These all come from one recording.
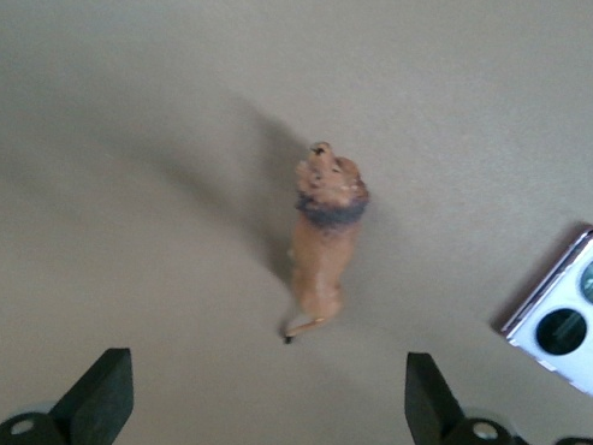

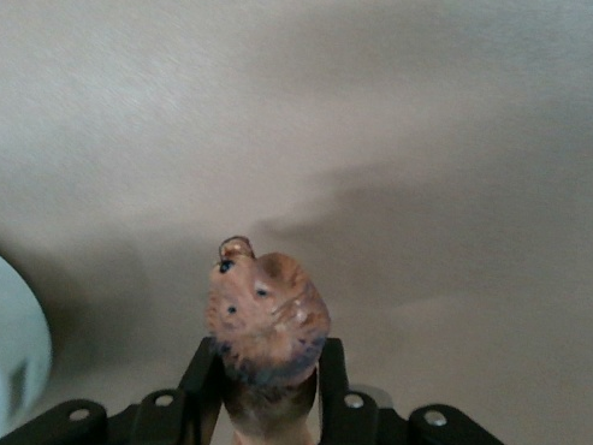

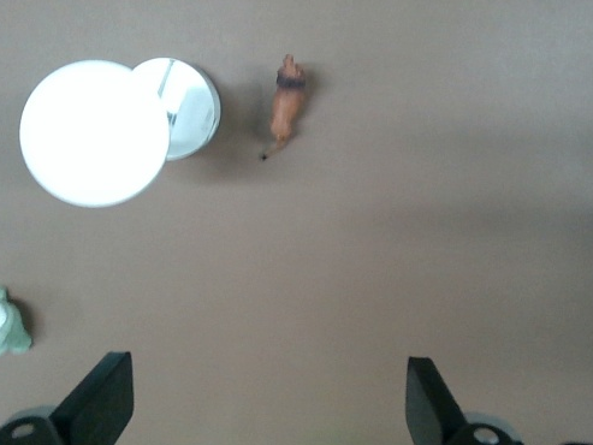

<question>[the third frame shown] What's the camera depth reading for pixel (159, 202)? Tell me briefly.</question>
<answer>Estimated at 62.0 cm.</answer>
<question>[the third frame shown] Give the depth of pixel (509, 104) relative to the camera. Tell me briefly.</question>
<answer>Looks like 56.8 cm.</answer>
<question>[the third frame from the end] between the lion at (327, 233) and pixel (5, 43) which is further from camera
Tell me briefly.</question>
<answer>Pixel (5, 43), it's more distant.</answer>
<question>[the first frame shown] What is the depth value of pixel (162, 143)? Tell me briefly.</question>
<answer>Roughly 25.9 cm.</answer>
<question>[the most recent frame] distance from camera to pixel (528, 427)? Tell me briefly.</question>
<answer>68.7 cm or so.</answer>
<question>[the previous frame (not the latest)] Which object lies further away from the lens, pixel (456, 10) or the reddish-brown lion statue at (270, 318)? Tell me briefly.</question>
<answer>Pixel (456, 10), I'd say.</answer>
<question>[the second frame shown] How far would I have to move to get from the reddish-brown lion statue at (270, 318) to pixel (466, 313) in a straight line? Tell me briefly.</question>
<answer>Just about 13.9 cm.</answer>
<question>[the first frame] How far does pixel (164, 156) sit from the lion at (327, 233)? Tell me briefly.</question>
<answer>About 11.1 cm apart.</answer>
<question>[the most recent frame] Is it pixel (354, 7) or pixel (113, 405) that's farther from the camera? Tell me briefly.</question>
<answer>Pixel (354, 7), by depth.</answer>
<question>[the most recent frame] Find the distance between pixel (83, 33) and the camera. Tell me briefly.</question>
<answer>The depth is 56.4 cm.</answer>
